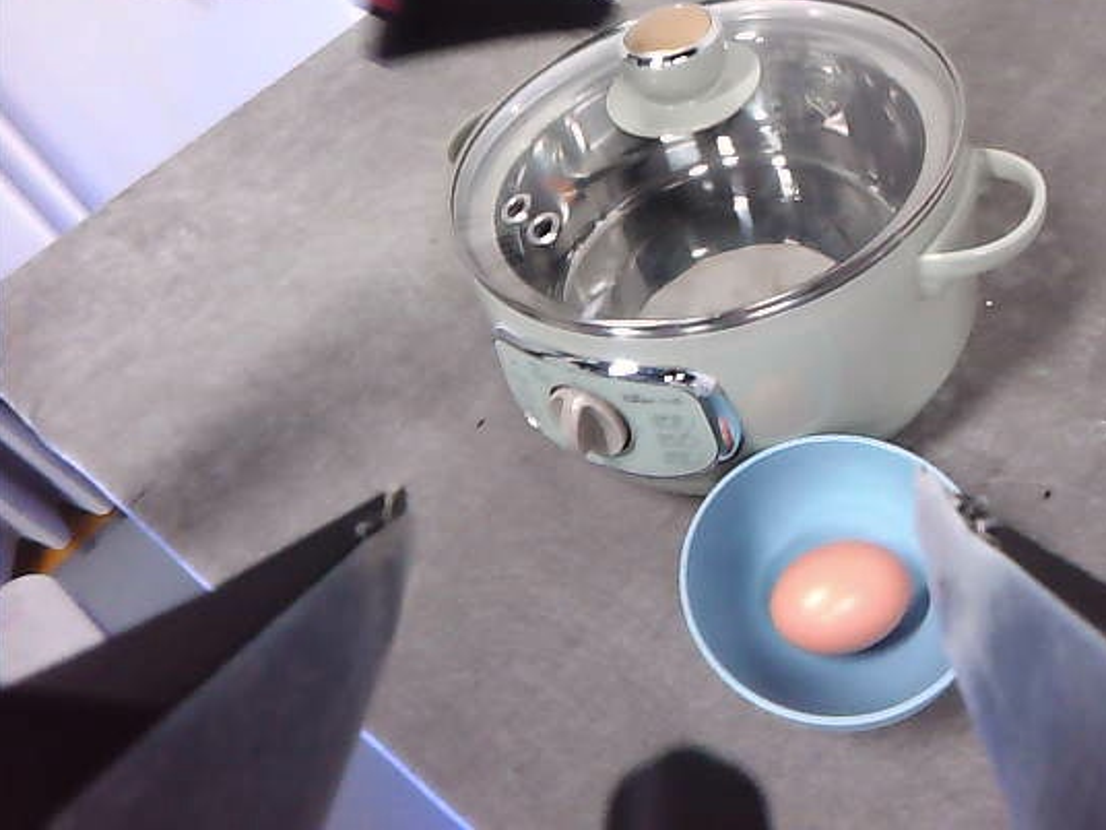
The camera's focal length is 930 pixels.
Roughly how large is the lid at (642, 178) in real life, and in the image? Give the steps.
True span ≈ 22.8 cm
Edge pixels: (455, 220), (963, 108)
Apparent span = √((963 - 455)² + (220 - 108)²) = 520 px
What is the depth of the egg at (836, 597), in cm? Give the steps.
True span ≈ 5.6 cm
Edge pixels: (770, 597), (911, 597)
Apparent span = 911 - 770 = 141 px
Depth = focal length × true span / apparent span = 930 × 5.6 / 141 = 36.9 cm
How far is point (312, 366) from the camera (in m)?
0.590
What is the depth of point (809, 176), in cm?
49.4
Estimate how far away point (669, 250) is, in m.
0.519
